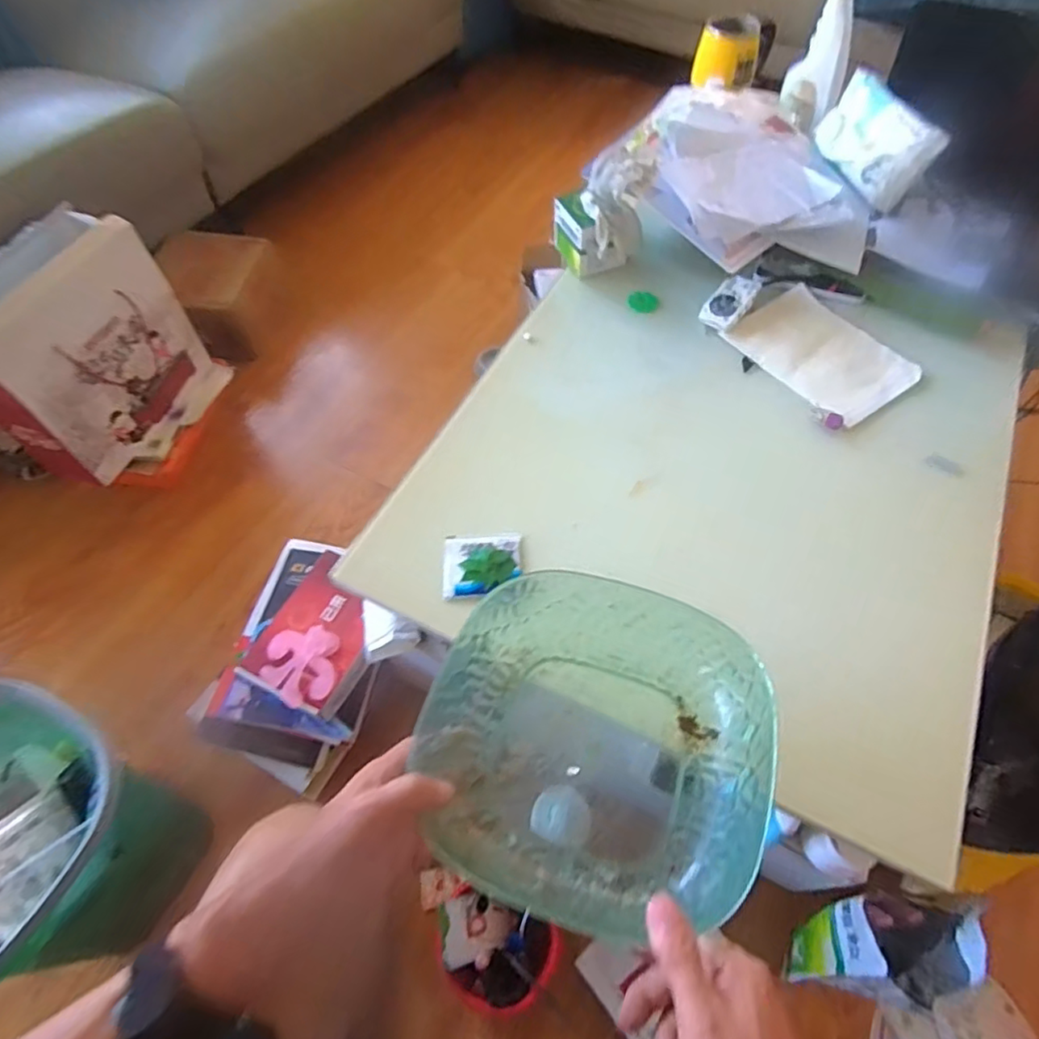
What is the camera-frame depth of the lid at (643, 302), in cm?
84.1
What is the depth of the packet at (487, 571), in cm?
63.5
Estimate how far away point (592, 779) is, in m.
0.42
